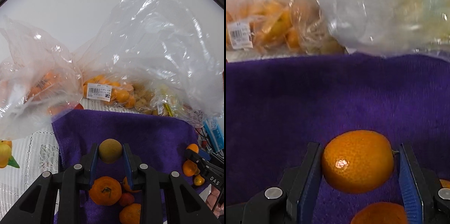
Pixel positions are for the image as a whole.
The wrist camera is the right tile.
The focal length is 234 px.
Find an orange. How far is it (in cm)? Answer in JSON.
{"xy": [358, 161], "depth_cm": 10.1}
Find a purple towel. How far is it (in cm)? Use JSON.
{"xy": [341, 98], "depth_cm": 20.3}
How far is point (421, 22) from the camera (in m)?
0.165
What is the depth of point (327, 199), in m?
0.148
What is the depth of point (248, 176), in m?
0.166
